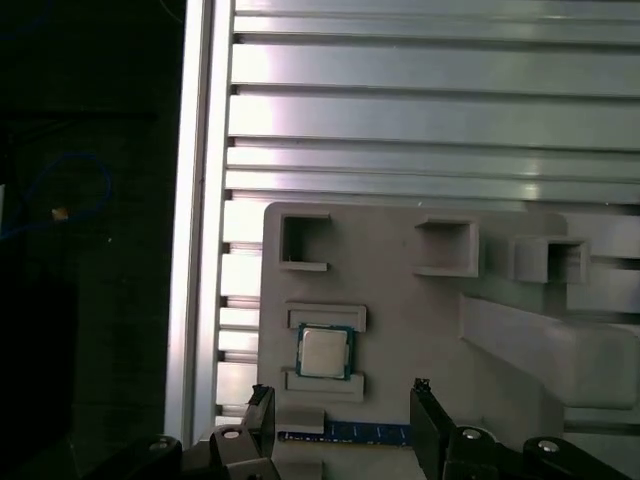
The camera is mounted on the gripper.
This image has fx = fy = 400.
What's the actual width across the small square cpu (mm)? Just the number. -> 38
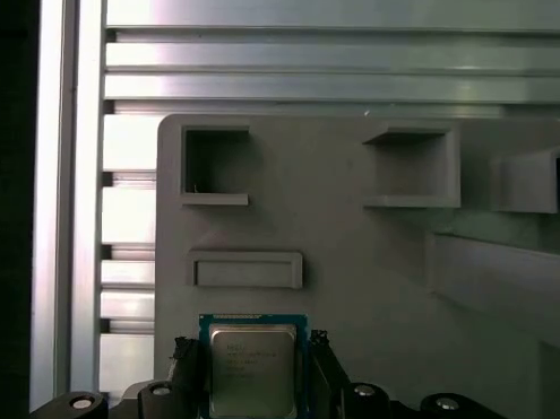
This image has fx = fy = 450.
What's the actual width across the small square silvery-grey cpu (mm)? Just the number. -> 27
